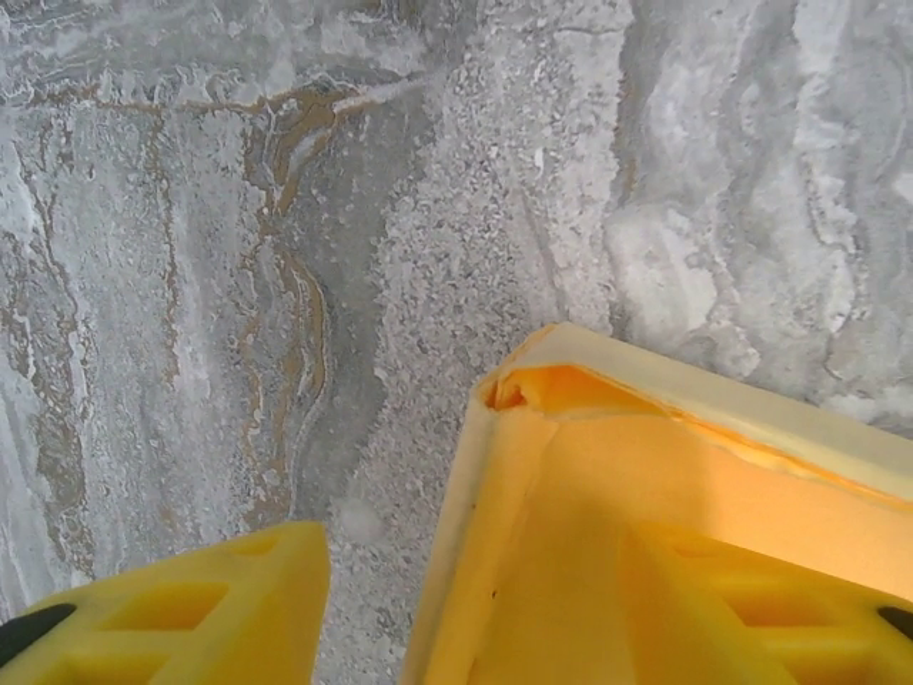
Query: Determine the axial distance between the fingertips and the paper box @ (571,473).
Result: 22 mm
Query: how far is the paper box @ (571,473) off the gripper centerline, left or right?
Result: right 20 mm
